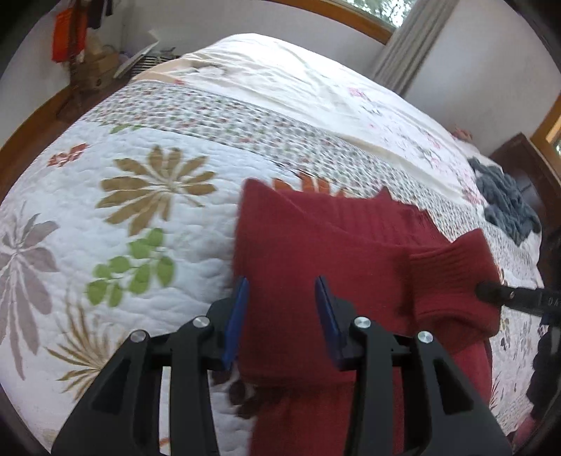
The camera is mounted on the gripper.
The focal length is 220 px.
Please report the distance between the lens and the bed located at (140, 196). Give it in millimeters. 190
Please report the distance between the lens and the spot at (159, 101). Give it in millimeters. 299
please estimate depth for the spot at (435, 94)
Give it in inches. 46.0
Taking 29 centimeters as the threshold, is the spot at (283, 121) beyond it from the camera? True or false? True.
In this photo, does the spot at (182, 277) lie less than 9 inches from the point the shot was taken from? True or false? True.
